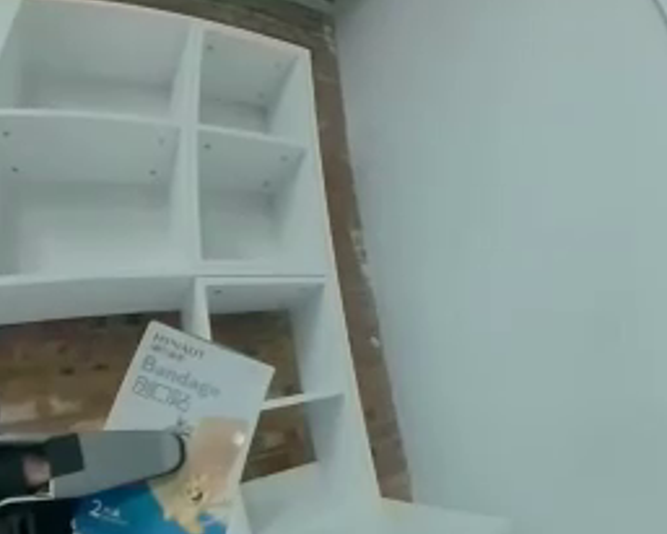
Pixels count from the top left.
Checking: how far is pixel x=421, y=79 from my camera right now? 1097 mm.
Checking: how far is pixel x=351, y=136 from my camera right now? 1392 mm.
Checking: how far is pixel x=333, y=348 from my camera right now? 844 mm.
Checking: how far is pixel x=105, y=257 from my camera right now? 880 mm.
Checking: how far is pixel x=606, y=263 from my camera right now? 612 mm.
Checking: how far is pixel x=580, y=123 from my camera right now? 677 mm.
